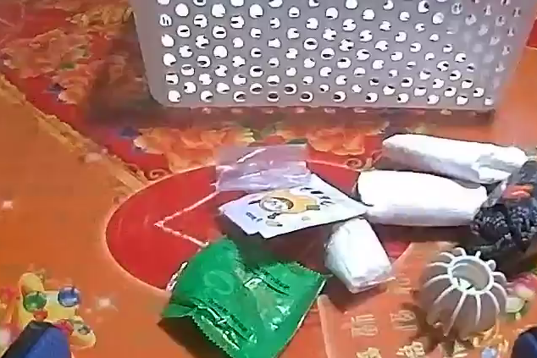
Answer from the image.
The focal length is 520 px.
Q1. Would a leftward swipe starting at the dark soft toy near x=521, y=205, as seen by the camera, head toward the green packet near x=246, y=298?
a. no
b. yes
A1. b

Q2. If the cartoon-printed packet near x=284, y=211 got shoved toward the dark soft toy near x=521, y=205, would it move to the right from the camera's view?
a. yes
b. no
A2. a

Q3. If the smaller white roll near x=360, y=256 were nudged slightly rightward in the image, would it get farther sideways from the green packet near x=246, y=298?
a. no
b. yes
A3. b

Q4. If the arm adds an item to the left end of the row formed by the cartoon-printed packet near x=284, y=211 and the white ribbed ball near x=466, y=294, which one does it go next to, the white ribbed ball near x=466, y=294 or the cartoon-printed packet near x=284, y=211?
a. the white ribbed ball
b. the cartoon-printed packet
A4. b

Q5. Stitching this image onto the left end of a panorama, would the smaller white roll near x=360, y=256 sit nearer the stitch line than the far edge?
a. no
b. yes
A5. b

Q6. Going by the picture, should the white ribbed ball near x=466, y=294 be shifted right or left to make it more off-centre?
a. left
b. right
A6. b

